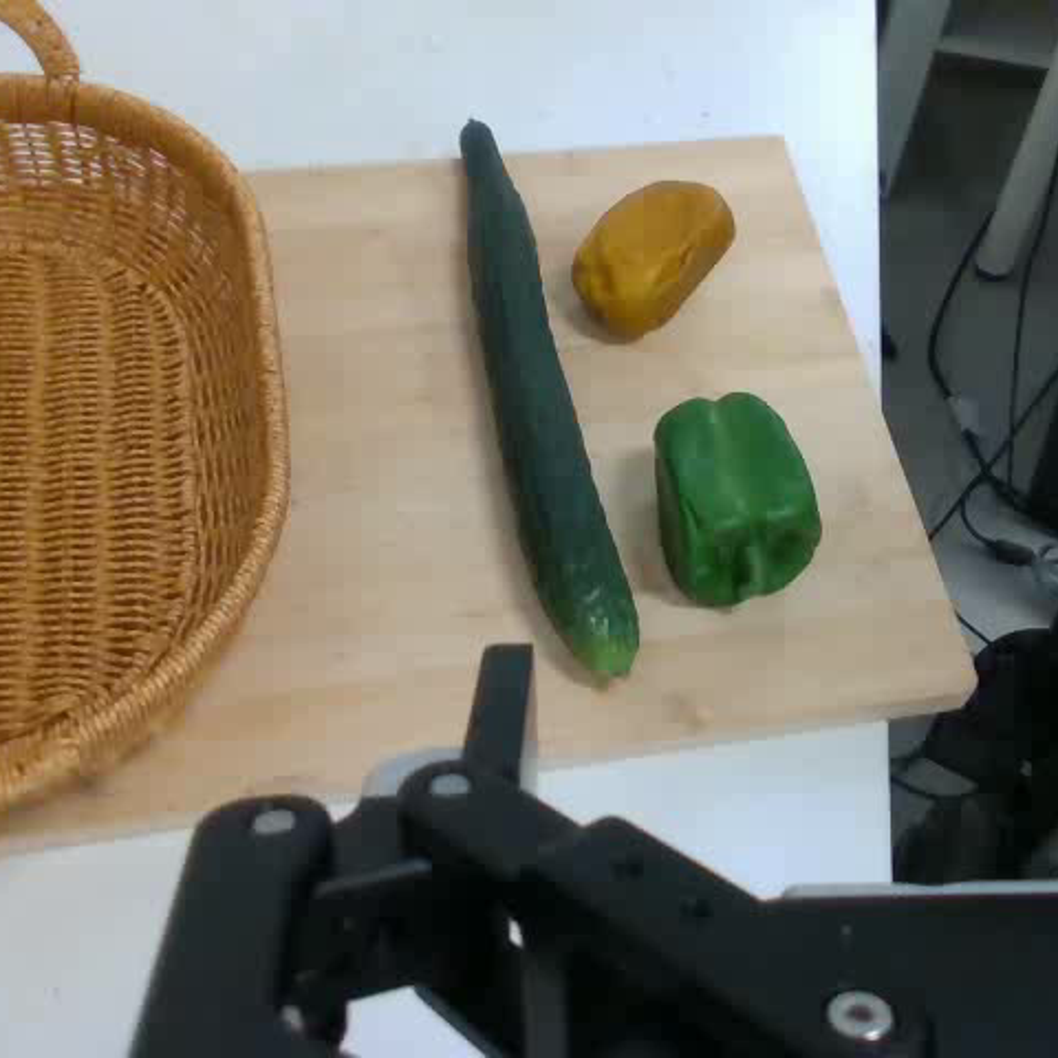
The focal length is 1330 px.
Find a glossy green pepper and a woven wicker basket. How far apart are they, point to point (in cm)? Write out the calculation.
Glossy green pepper: at (737, 508), depth ≈ 55.7 cm
Woven wicker basket: at (95, 560), depth ≈ 57.6 cm
Offset across the image ≈ 27.5 cm
Depth offset = 57.6 − 55.7 = 1.9 cm
Total distance = √(offset across the image² + depth offset²) = √(27.5² + 1.9²) = 27.6 cm
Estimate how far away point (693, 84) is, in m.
0.81
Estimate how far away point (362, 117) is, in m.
0.77
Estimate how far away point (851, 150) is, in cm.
78.7
